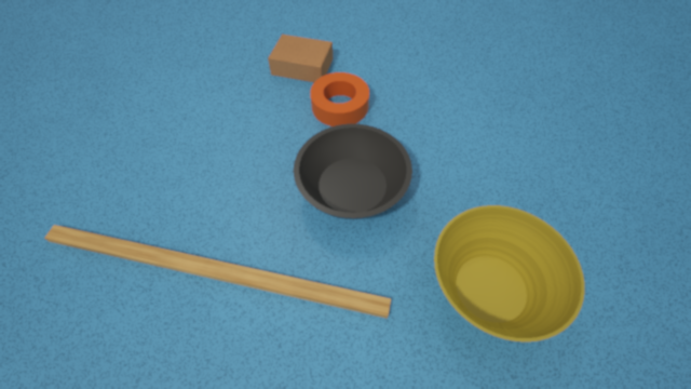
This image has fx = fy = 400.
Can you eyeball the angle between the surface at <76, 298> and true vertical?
roughly 90 deg

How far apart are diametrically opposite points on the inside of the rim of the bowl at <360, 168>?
roughly 8.6 cm

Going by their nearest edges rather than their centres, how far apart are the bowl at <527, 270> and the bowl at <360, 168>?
roughly 4.2 cm

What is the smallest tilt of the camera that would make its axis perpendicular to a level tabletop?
roughly 34 deg

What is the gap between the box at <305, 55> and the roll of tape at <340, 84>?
roughly 0.9 cm

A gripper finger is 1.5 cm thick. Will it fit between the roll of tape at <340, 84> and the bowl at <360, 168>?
yep

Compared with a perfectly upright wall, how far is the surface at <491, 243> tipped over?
roughly 30 deg

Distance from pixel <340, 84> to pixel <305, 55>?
roughly 5.2 cm

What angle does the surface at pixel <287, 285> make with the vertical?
roughly 90 deg

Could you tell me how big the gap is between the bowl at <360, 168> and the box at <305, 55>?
roughly 9.1 cm

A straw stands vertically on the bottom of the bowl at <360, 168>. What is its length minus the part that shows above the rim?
roughly 2.4 cm

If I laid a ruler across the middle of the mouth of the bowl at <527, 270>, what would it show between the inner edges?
roughly 9.1 cm

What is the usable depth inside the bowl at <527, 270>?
roughly 3.8 cm

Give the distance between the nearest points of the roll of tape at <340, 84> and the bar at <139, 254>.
roughly 15.9 cm

